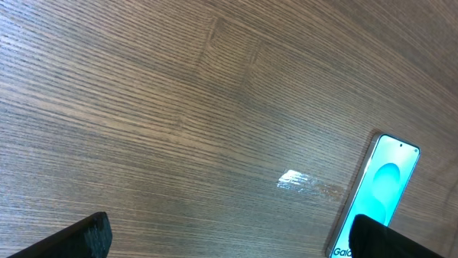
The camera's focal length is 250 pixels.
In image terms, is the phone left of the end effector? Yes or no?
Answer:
no
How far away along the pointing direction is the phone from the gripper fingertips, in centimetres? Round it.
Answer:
15 centimetres
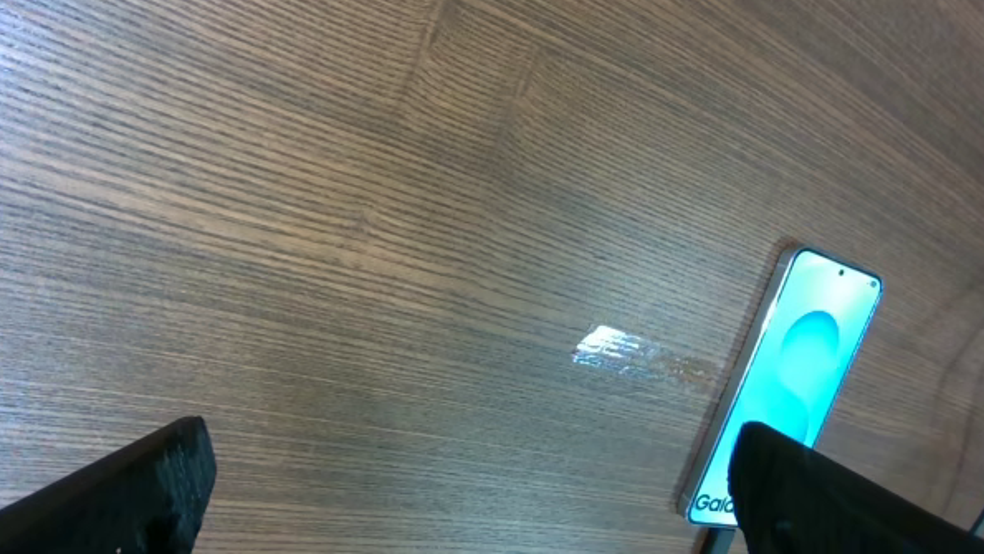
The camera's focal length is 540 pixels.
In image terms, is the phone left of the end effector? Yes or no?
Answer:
no
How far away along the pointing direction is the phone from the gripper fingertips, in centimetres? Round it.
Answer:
15 centimetres
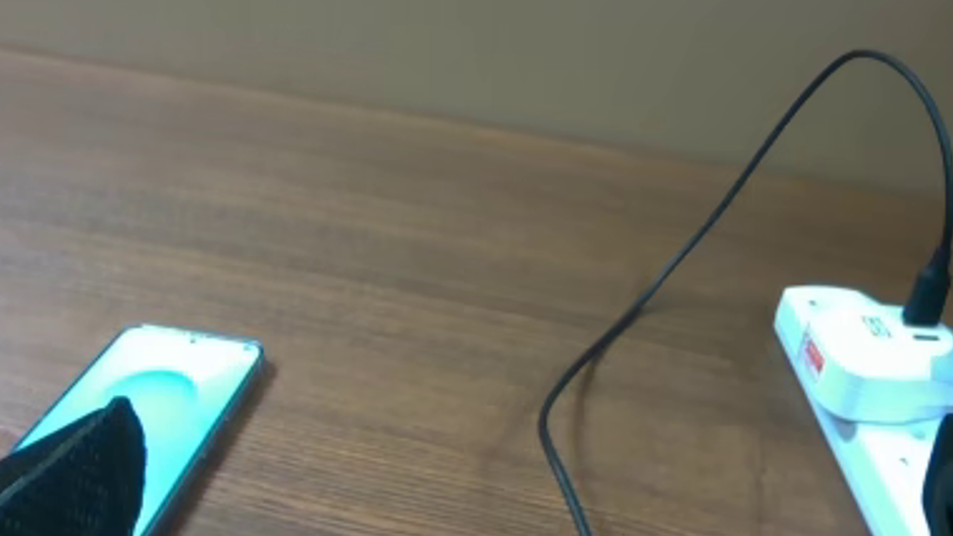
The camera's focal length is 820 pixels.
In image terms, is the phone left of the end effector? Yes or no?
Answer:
yes
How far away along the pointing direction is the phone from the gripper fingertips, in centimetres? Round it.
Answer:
20 centimetres
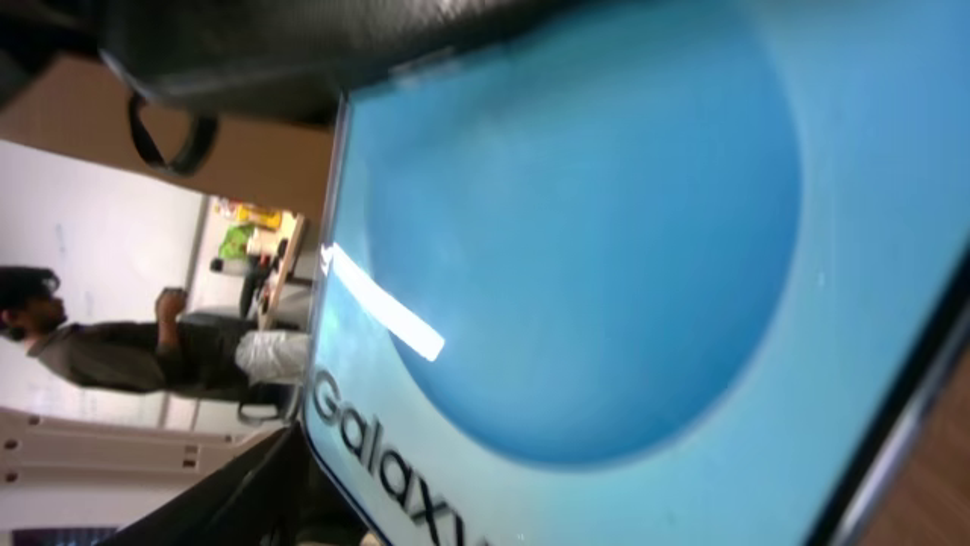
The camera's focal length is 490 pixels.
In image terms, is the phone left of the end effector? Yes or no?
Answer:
no
